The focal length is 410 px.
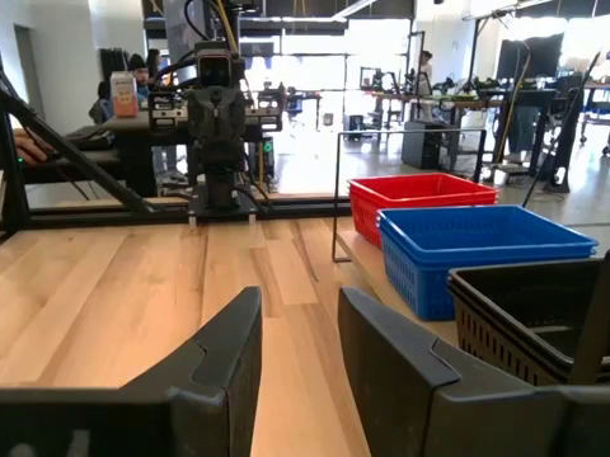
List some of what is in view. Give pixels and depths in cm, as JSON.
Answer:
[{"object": "table", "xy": [117, 292], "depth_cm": 48.2}]

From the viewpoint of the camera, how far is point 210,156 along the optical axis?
0.696 m

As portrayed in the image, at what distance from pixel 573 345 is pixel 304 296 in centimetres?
26.1

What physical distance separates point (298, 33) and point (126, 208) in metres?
4.036

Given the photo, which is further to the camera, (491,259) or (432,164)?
(432,164)

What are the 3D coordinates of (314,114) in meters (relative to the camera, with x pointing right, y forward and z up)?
(0.087, 4.304, 1.177)

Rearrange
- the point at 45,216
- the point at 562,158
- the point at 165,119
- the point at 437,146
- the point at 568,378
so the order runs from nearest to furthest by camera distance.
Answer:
the point at 568,378
the point at 165,119
the point at 45,216
the point at 562,158
the point at 437,146

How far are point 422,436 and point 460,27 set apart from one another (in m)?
5.011

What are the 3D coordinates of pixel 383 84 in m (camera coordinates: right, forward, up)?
(0.809, 4.432, 1.517)

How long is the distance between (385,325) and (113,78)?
1.229 m

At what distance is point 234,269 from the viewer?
55.0cm

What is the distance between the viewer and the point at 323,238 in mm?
673

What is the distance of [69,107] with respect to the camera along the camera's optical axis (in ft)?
14.342

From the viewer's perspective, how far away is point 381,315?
0.087 m

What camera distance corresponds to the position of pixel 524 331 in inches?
9.24

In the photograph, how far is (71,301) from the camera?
0.455 m

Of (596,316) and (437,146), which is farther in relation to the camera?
(437,146)

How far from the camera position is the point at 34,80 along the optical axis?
427.0cm
